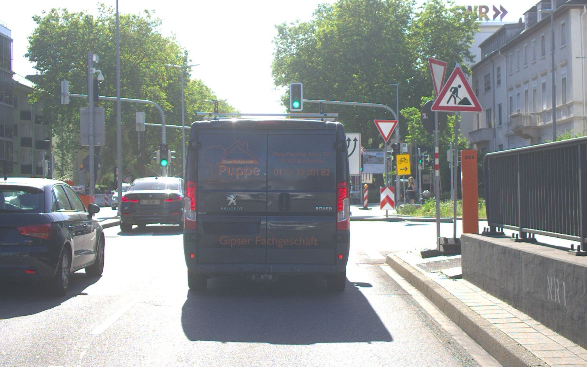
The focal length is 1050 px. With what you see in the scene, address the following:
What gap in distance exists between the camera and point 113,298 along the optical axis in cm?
1266

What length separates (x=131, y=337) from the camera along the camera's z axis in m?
9.62

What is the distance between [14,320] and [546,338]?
214 inches

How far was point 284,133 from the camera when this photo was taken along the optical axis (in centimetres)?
1231

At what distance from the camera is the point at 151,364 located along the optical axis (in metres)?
8.48

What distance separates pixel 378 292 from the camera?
13347mm

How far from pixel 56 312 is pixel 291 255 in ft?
9.10

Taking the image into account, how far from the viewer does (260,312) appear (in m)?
11.6

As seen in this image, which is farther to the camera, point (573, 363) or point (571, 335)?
point (571, 335)

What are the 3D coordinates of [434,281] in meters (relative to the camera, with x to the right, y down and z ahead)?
(1.82, 1.29, 13.28)

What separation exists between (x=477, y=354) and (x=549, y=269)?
3.28ft

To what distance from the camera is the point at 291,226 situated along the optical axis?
12.3m

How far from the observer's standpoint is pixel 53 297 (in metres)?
12.1

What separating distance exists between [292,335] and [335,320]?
1192 mm

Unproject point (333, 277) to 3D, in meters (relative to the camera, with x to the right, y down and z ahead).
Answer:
(0.49, 1.13, 12.26)

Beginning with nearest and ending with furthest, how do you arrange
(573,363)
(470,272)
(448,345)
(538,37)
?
(573,363) → (448,345) → (470,272) → (538,37)

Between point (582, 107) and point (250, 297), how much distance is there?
5180 centimetres

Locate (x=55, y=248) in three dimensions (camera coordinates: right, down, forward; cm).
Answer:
(-270, 78, 1195)

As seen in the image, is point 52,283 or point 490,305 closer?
point 490,305

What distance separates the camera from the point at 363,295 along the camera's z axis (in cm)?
1310

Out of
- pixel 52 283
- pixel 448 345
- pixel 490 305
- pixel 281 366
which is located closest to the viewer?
pixel 281 366

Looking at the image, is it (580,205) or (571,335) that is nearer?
(571,335)

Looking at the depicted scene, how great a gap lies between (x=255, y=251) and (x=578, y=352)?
4.97 metres
